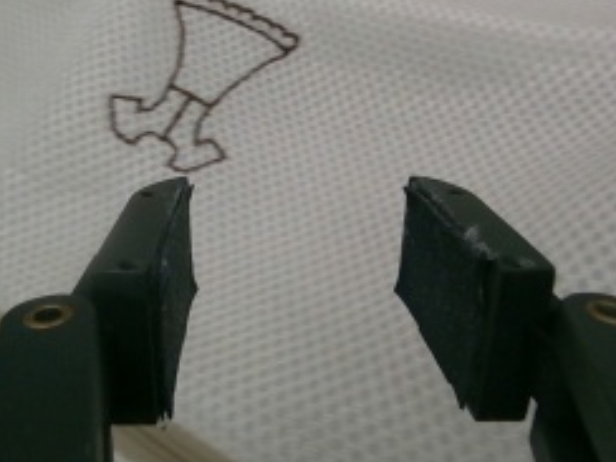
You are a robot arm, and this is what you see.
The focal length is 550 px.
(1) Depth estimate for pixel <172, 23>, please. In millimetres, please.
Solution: approximately 212 mm
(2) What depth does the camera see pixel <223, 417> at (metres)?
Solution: approximately 0.162 m
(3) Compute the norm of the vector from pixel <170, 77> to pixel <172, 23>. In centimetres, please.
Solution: approximately 2.4 cm
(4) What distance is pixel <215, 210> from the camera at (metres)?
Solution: approximately 0.192 m
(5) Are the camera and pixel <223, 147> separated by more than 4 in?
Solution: yep
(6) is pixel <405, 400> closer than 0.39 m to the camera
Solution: yep
